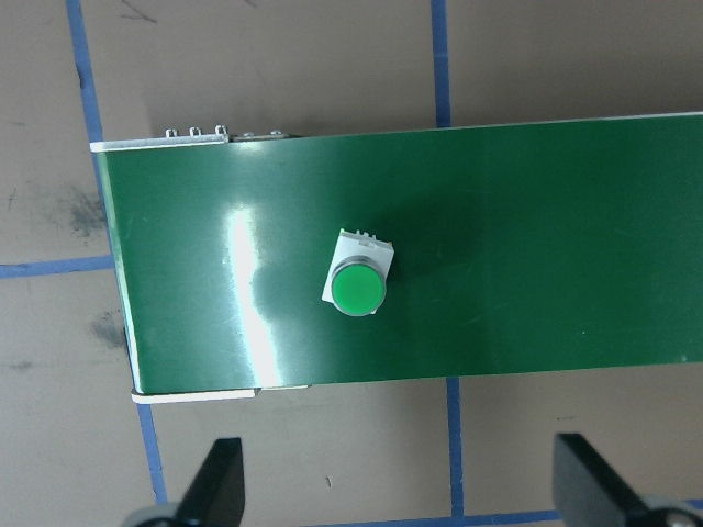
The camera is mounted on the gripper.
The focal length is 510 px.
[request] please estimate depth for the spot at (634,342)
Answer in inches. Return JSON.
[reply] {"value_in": 12.2}
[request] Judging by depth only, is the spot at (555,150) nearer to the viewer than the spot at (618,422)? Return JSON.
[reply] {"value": true}
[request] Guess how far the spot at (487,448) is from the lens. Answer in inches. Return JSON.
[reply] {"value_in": 15.8}
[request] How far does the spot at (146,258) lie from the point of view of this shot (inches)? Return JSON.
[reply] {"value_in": 11.9}
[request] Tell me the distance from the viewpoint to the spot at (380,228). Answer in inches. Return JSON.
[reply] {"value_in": 11.7}
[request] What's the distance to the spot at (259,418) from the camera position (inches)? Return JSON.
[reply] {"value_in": 15.6}
